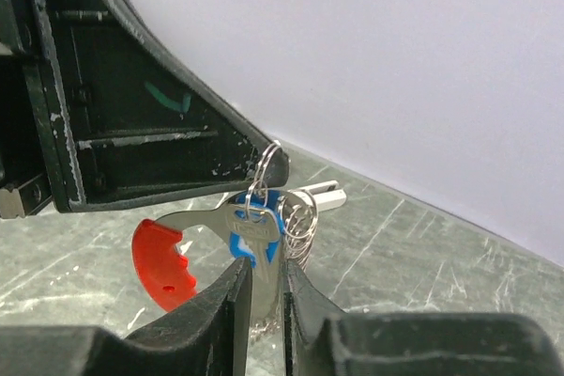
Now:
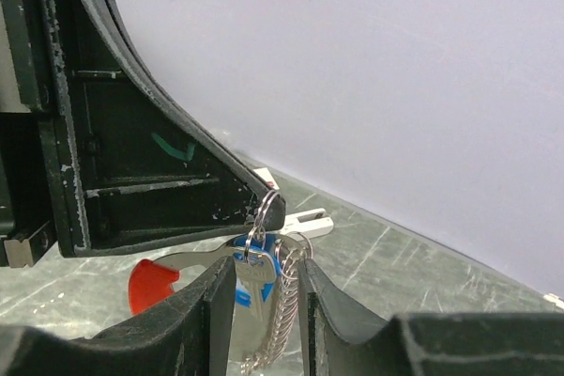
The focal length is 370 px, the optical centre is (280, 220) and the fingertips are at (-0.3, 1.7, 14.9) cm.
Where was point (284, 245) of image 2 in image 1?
[288, 203]
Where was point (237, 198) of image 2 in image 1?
[237, 153]
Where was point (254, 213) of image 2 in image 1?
[255, 168]
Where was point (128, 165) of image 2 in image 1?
[121, 117]
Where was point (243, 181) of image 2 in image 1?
[243, 135]
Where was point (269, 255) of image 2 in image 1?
[272, 212]
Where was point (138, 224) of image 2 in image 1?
[135, 178]
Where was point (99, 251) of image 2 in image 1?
[95, 205]
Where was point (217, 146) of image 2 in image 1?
[214, 96]
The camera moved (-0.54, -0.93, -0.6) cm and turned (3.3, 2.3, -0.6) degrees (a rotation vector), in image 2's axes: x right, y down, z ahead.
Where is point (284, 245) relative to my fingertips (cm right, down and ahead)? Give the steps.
Match in image 1: (288, 203)
Lens distortion: small
With the camera's turn undone = (288, 203) rotated by (-3.3, -2.3, 0.6) degrees = (273, 224)
Disparity in y = 224 − 245 = -21 px
Pixels from centre = 224 − 220 = 4 px
Depth = (focal length × move down − pixels from centre × move ahead) ÷ disparity = (370 × (-0.93) − 4 × (-0.6)) ÷ (-21) = (-344.1 − (-2.4)) ÷ (-21) = -341.7 ÷ (-21) = 16.3 cm
Right of the camera = (x − centre x) × depth ÷ focal length = (284 − 280) × 16.3 ÷ 370 = 0.2 cm
Down from the camera = (y − centre y) × depth ÷ focal length = (245 − 220) × 16.3 ÷ 370 = 1.1 cm
From the fingertips = (right, down, depth) − fingertips = (0.2, 1.1, 16.3) − (-0.3, 1.7, 14.9) = (0.5, -0.6, 1.4) cm
Would the fingertips close on that exact spot? maybe
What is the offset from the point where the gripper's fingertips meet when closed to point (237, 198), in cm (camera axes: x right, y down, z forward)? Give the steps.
Match in image 1: (237, 153)
Lens distortion: small
With the camera's turn undone = (237, 153) rotated by (-3.3, -2.3, 0.6) degrees = (223, 174)
Disparity in y = 174 − 198 = -24 px
Pixels from centre = 174 − 220 = -46 px
Depth = (focal length × move down − pixels from centre × move ahead) ÷ disparity = (370 × (-0.93) − (-46) × (-0.6)) ÷ (-24) = (-344.1 − 27.6) ÷ (-24) = -371.7 ÷ (-24) = 15.5 cm
Right of the camera = (x − centre x) × depth ÷ focal length = (237 − 280) × 15.5 ÷ 370 = -1.8 cm
Down from the camera = (y − centre y) × depth ÷ focal length = (198 − 220) × 15.5 ÷ 370 = -0.9 cm
From the fingertips = (right, down, depth) − fingertips = (-1.8, -0.9, 15.5) − (-0.3, 1.7, 14.9) = (-1.5, -2.6, 0.6) cm
Would the fingertips close on that exact spot? no
